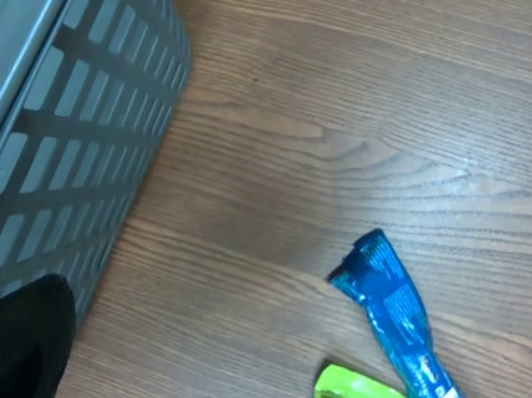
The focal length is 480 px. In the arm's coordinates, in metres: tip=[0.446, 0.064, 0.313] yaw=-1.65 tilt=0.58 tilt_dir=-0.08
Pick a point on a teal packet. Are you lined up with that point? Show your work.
Teal packet: at (369, 277)
Going straight down, the gripper lands at: (314, 217)
Error right in the picture ≈ 0.044 m
Error up in the picture ≈ -0.045 m
Picture right, in the arm's axes = (cos(yaw), sin(yaw)) = (cos(-1.65), sin(-1.65)) = (-0.079, -0.997)
Picture up, in the arm's axes = (-sin(yaw), cos(yaw)) = (0.997, -0.079)
Move = error right · picture right + error up · picture up = 0.044 · (-0.079, -0.997) + (-0.045) · (0.997, -0.079) = (-0.048, -0.040) m
New position = tip + move = (0.446, 0.064) + (-0.048, -0.040) = (0.398, 0.024) m
Distance to move = √((-0.048)² + (-0.040)²) = 0.062 m
Lined up (within 0.02 m)? 0.062 ≥ 0.02, so no
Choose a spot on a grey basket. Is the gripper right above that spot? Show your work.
Grey basket: at (18, 46)
Going straight down, the gripper lands at: (314, 217)
Error right in the picture ≈ -0.095 m
Error up in the picture ≈ 0.067 m
Picture right, in the arm's axes = (cos(yaw), sin(yaw)) = (cos(-1.65), sin(-1.65)) = (-0.079, -0.997)
Picture up, in the arm's axes = (-sin(yaw), cos(yaw)) = (0.997, -0.079)
Move = error right · picture right + error up · picture up = -0.095 · (-0.079, -0.997) + 0.067 · (0.997, -0.079) = (0.074, 0.089) m
New position = tip + move = (0.446, 0.064) + (0.074, 0.089) = (0.520, 0.153) m
Distance to move = √(0.074² + 0.089²) = 0.116 m
Lined up (within 0.02 m)? 0.116 ≥ 0.02, so no
